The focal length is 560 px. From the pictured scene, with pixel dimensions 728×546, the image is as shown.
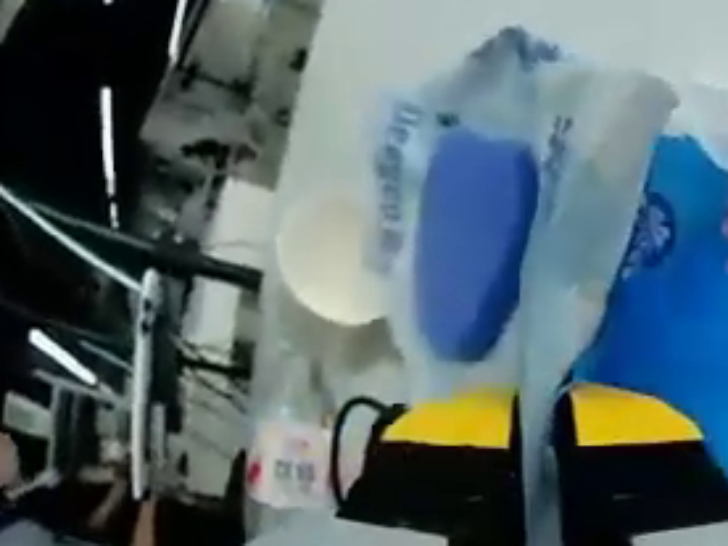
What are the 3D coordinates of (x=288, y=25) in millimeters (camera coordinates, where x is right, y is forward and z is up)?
(-729, 4450, 2050)

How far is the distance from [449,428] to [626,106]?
73mm

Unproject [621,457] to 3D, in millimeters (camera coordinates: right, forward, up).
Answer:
(37, 77, -31)

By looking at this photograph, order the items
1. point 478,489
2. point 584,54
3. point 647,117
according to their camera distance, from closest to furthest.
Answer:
point 478,489
point 647,117
point 584,54

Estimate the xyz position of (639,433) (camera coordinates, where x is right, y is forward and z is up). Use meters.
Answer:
(0.043, 0.083, -0.029)

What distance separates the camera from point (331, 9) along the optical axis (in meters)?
0.84

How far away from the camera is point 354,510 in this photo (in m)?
0.08

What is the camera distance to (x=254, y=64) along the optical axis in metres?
4.90

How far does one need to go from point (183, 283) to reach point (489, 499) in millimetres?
772

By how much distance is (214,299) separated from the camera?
209.6 cm

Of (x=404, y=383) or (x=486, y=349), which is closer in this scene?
(x=486, y=349)

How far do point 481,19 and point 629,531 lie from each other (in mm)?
269

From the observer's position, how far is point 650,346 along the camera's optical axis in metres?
0.12

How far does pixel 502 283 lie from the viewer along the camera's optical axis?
0.14 metres

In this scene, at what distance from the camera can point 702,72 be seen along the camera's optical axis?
0.12 m

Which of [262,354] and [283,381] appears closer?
[283,381]

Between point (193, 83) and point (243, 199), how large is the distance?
3574mm

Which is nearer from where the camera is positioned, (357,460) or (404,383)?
(404,383)

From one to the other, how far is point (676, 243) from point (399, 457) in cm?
8.4

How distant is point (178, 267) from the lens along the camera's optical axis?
799mm

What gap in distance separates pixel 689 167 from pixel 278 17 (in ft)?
15.96

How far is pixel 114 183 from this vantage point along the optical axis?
211.79 inches

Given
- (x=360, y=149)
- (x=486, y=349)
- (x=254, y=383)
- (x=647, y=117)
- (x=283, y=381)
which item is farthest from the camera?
(x=254, y=383)
